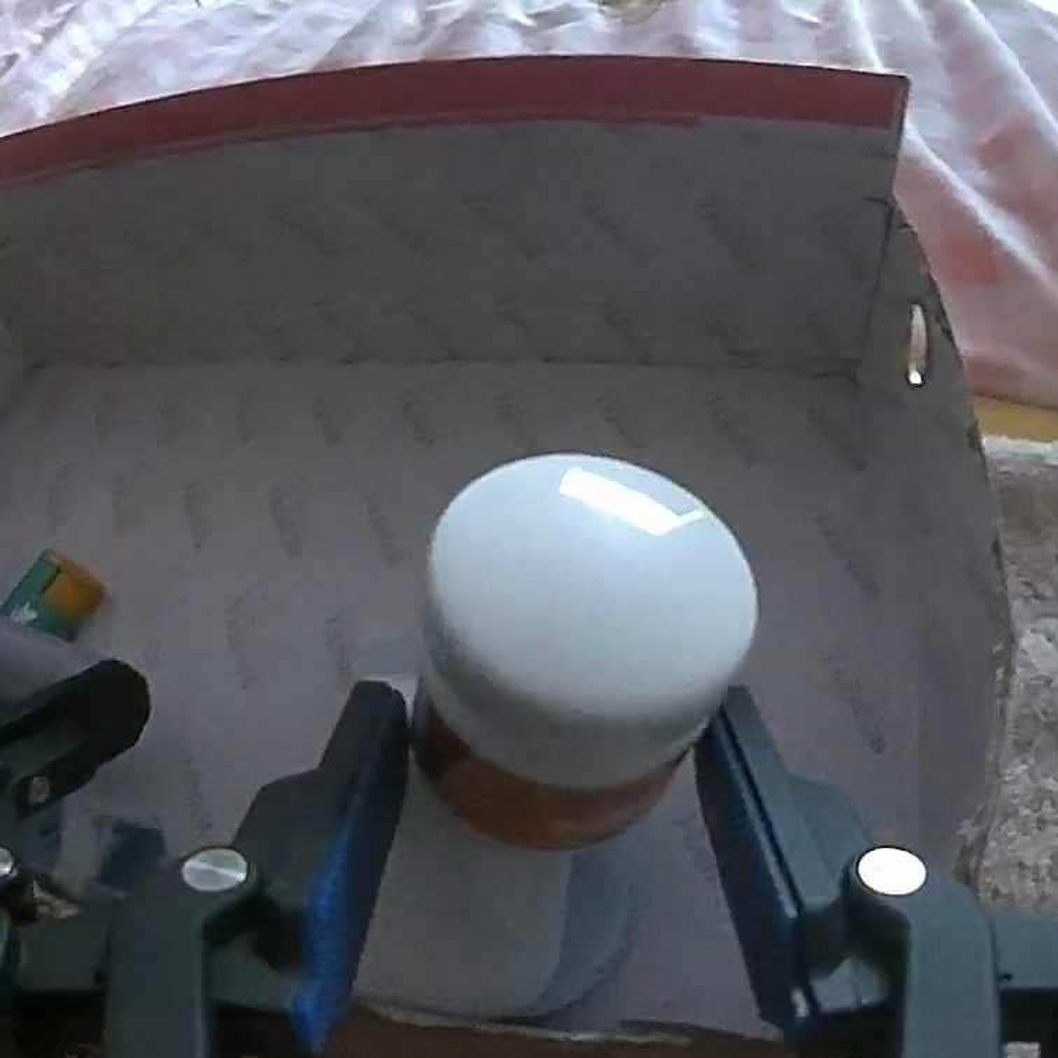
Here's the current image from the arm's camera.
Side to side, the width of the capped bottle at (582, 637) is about 1.4 inches.
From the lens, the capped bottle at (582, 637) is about 3.6 inches away.
